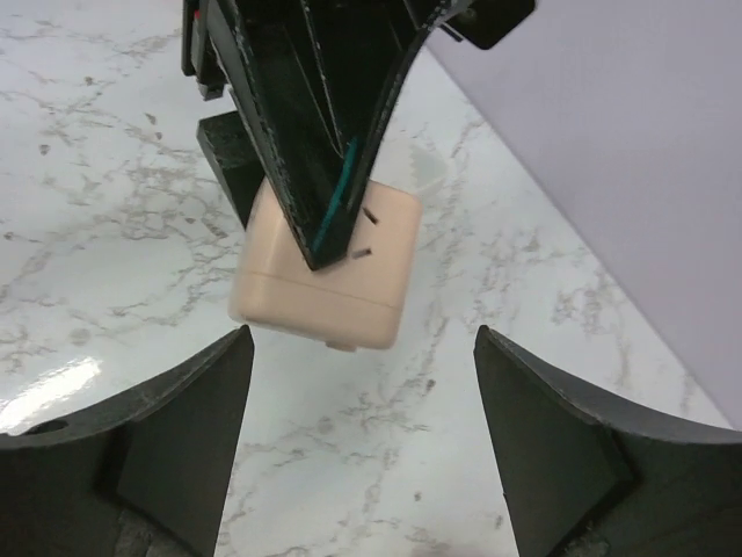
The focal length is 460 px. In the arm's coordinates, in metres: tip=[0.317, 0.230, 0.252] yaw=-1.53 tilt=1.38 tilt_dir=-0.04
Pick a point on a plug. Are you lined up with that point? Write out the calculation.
Plug: at (346, 304)
Going straight down, the gripper lands at: (361, 344)
Gap right in the picture ≈ -0.007 m
Gap up in the picture ≈ 0.011 m
Picture right, in the arm's axes = (cos(yaw), sin(yaw)) = (cos(-1.53), sin(-1.53)) = (0.041, -0.999)
Picture up, in the arm's axes = (-sin(yaw), cos(yaw)) = (0.999, 0.041)
Move = gap right * picture right + gap up * picture up = -0.007 * (0.041, -0.999) + 0.011 * (0.999, 0.041) = (0.011, 0.007) m
Target = tip + move = (0.317, 0.230) + (0.011, 0.007) = (0.328, 0.237) m
Distance to move = sqrt(0.011^2 + 0.007^2) = 0.013 m
Lined up (within 0.02 m)? 0.013 < 0.02, so yes
